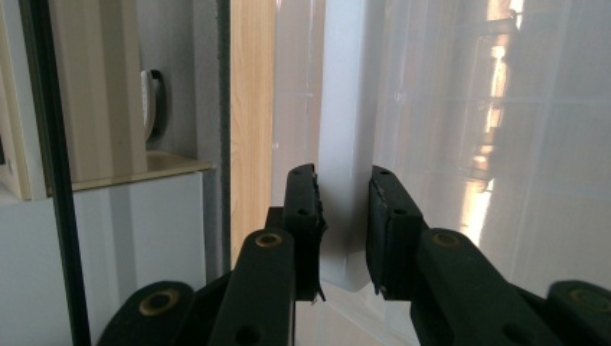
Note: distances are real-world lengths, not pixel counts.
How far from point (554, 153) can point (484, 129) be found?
53mm

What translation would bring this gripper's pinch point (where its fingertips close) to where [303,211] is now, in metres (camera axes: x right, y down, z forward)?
(-0.010, 0.003, -0.030)

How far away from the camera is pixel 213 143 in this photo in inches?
60.37

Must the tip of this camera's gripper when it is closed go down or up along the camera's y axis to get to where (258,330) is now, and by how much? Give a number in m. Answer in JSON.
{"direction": "down", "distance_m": 0.018}

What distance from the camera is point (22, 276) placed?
3.484 ft

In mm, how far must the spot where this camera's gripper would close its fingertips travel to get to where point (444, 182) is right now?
225

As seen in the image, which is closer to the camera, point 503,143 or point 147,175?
point 503,143

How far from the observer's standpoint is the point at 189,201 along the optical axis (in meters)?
1.489

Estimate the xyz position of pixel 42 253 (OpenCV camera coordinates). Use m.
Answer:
(-0.927, 0.284, 1.092)

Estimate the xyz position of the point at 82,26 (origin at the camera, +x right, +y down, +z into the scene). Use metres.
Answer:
(-0.788, -0.514, 1.096)

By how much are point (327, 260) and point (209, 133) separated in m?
1.536

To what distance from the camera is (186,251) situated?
1521 millimetres

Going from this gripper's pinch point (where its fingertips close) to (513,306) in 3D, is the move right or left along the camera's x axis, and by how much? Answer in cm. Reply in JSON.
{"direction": "right", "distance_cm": 2.6}

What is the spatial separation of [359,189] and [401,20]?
27.1cm

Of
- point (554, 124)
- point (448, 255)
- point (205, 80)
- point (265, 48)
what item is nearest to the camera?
point (448, 255)

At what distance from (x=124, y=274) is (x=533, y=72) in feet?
4.955

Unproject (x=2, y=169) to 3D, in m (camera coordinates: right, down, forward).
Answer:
(-1.137, -0.011, 1.164)

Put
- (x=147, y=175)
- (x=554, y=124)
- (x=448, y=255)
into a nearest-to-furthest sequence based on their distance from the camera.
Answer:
(x=448, y=255)
(x=554, y=124)
(x=147, y=175)

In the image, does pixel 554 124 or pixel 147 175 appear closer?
pixel 554 124

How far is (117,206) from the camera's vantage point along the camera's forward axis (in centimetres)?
124.8

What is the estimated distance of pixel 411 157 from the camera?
319mm

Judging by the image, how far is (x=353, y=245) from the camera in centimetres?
9.8

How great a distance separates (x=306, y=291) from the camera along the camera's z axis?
8.3 cm

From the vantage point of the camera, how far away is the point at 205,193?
5.059ft

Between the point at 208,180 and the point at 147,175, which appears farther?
the point at 208,180

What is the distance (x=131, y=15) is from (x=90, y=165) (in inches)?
23.62

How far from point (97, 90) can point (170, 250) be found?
2.455 feet
